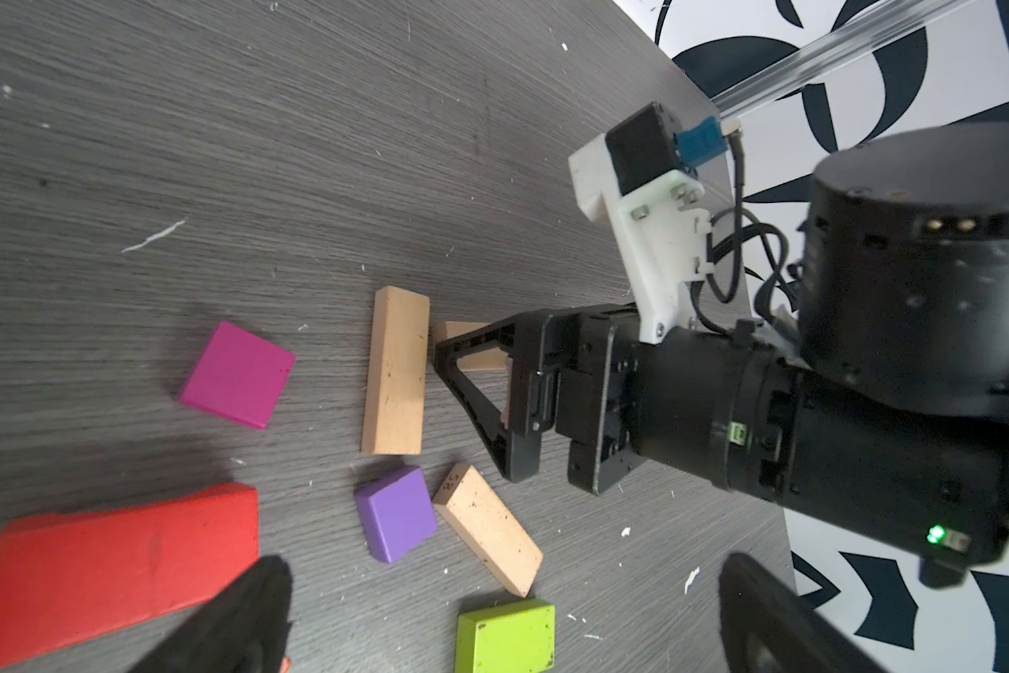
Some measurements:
hey, quick one: if someone slid the red block at (93, 573) over to the purple cube at (392, 502), would it be getting closer to the camera or farther from it?
farther
Ignoring left and right, is the purple cube at (392, 502) up or down from the lime green block at (507, 634) in the picture?
up
With the gripper camera view in mind, would the purple cube at (392, 502) be narrower than 6 cm? Answer yes or no.
yes
From the camera's view, compared with the purple cube at (392, 502), is the red block at (93, 573) right or left?
left
What displacement of the magenta cube at (238, 377), in camera-frame left/right, up/down and forward/back, would make it coincide with the red block at (93, 573)? Give it in centimeters.
1.4 cm left, 4.6 cm down, 4.4 cm back
Pretend the robot grabs the lime green block at (507, 634) and brings it to the magenta cube at (238, 377). Does the gripper carry it left or right in the frame?
left
